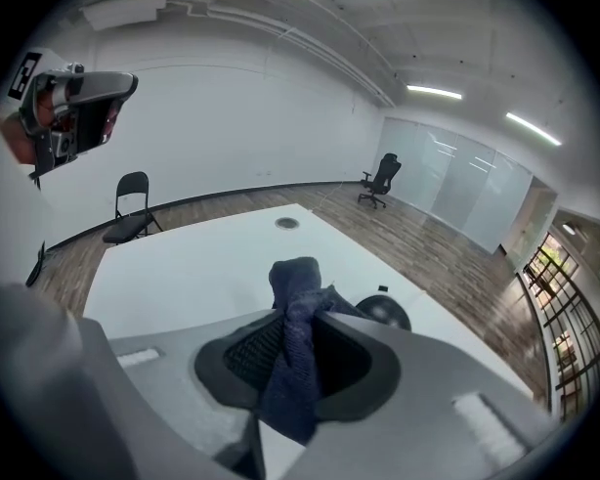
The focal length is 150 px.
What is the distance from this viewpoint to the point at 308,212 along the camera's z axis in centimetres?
45.6

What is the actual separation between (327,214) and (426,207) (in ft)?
10.638

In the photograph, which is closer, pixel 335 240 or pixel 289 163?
pixel 335 240

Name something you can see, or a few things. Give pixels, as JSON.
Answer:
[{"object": "dark blue cloth", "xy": [295, 316]}]

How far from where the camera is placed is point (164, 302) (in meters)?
0.160

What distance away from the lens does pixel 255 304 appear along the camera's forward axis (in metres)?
0.190

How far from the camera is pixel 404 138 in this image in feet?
10.489

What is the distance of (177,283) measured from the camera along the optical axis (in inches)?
7.49

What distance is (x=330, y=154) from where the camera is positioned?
3.276 m

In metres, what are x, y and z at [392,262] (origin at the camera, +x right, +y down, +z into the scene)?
(1.024, 0.247, 1.481)

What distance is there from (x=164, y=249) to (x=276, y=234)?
0.806ft

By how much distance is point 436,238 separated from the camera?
2.164 metres

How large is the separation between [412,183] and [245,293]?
484.6 cm

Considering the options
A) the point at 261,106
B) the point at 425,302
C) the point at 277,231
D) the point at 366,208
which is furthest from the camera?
the point at 366,208

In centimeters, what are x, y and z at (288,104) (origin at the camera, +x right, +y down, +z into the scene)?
(-19.6, -246.8, 213.1)

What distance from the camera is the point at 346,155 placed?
11.649 ft

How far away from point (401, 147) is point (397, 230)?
307.1cm

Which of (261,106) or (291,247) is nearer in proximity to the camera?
(291,247)
